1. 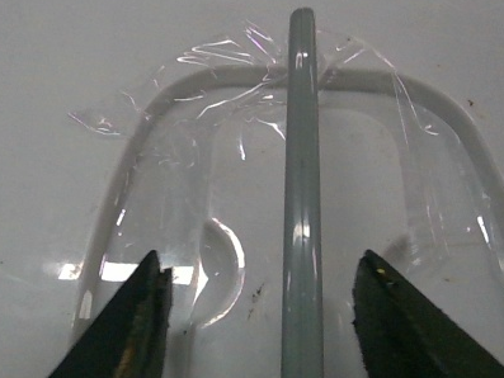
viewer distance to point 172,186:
127 millimetres
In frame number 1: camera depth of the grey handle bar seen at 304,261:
110 millimetres
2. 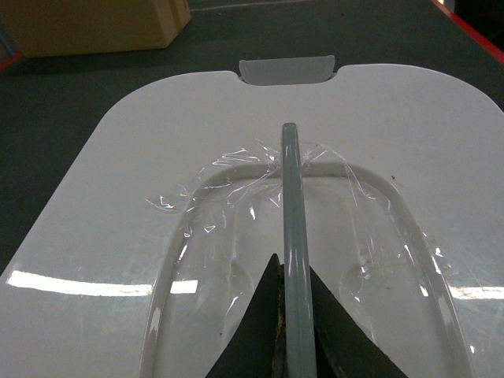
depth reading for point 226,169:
155 millimetres
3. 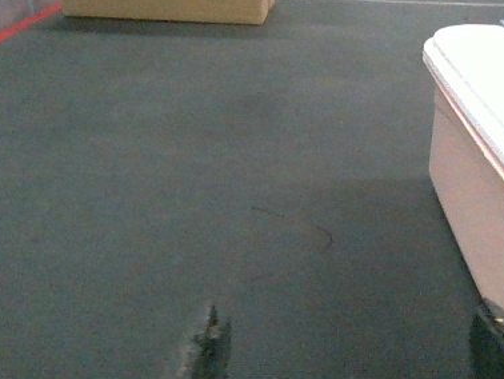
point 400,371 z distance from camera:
359 millimetres
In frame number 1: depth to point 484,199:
130 millimetres
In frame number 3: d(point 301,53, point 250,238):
614 millimetres
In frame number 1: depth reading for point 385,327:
85 millimetres
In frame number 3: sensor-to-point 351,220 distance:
514 millimetres
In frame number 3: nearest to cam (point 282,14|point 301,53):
Point 301,53
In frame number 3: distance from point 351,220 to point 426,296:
119 millimetres
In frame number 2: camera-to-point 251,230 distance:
133 millimetres
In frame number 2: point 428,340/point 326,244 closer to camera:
Point 428,340
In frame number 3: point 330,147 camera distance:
663 millimetres
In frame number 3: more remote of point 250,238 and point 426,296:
Point 250,238
